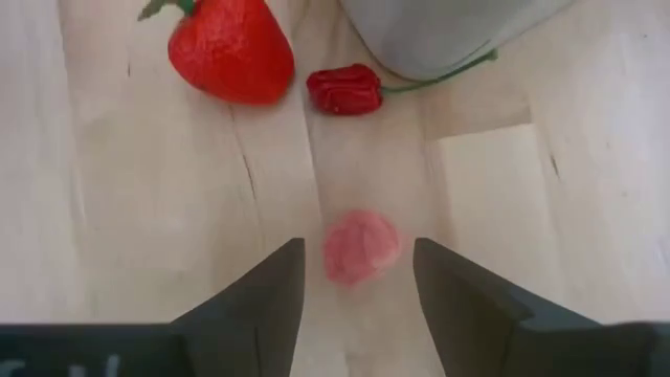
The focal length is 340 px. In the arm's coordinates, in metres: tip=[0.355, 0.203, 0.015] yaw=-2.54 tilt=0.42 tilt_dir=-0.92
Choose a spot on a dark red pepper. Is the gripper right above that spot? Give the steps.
Dark red pepper: pixel (343, 89)
Spot straight below the gripper: (361, 242)
Offset right in the image ≈ -0.006 m
Offset up in the image ≈ 0.058 m
Image right, in the arm's axes = (cos(yaw), sin(yaw)) = (cos(-2.54), sin(-2.54)) = (-0.824, -0.566)
Image up, in the arm's axes = (-sin(yaw), cos(yaw)) = (0.566, -0.824)
Move = offset right × image right + offset up × image up = -0.006 × (-0.824, -0.566) + 0.058 × (0.566, -0.824) = (0.038, -0.044) m
New position = tip + move = (0.355, 0.203) + (0.038, -0.044) = (0.393, 0.159) m
Length of the move = √(0.038² + (-0.044)²) = 0.058 m
Lined up (within 0.02 m)? 0.058 ≥ 0.02, so no
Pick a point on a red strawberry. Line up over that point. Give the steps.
Red strawberry: pixel (231, 47)
Spot straight below the gripper: (361, 242)
Offset right in the image ≈ -0.043 m
Offset up in the image ≈ 0.065 m
Image right, in the arm's axes = (cos(yaw), sin(yaw)) = (cos(-2.54), sin(-2.54)) = (-0.824, -0.566)
Image up, in the arm's axes = (-sin(yaw), cos(yaw)) = (0.566, -0.824)
Move = offset right × image right + offset up × image up = -0.043 × (-0.824, -0.566) + 0.065 × (0.566, -0.824) = (0.072, -0.029) m
New position = tip + move = (0.355, 0.203) + (0.072, -0.029) = (0.427, 0.174) m
Length of the move = √(0.072² + (-0.029)²) = 0.078 m
Lined up before moving (within 0.02 m)? 0.078 ≥ 0.02, so no
